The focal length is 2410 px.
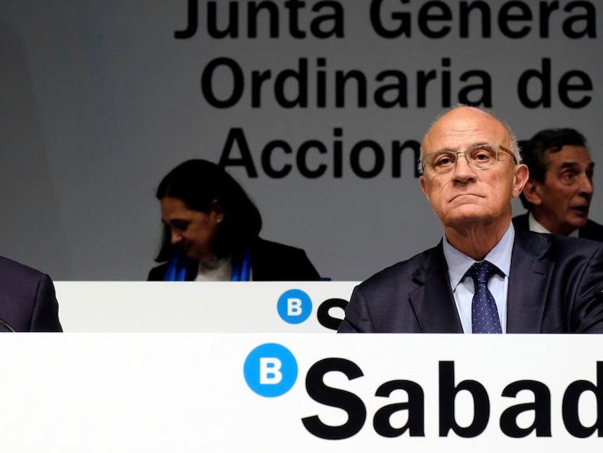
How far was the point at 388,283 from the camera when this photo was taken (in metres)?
4.72

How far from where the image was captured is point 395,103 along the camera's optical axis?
429 inches

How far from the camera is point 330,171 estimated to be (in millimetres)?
10909

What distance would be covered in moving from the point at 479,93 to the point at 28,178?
211cm

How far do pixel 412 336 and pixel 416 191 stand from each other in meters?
7.82

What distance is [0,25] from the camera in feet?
36.5

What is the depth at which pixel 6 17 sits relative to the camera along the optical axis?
11120mm

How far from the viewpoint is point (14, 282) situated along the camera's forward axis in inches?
183

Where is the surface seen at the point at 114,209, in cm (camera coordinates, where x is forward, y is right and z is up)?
(1107, -86, 8)

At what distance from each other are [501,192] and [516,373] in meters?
1.56

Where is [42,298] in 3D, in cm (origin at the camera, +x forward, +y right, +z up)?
(469, -51, -14)

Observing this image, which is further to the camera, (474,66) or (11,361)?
(474,66)

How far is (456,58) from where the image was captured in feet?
35.7

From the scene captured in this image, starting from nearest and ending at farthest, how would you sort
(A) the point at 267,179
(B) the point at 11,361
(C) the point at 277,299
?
(B) the point at 11,361
(C) the point at 277,299
(A) the point at 267,179

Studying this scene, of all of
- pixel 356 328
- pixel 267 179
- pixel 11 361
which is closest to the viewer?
pixel 11 361

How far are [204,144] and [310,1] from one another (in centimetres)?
81

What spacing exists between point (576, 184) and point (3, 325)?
4962 mm

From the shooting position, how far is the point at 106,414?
10.1ft

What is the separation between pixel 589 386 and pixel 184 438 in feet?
1.72

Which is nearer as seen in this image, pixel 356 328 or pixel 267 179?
pixel 356 328

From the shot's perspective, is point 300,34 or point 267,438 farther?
point 300,34

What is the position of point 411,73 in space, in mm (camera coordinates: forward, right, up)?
(10888, 496, 692)

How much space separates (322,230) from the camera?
1095 cm
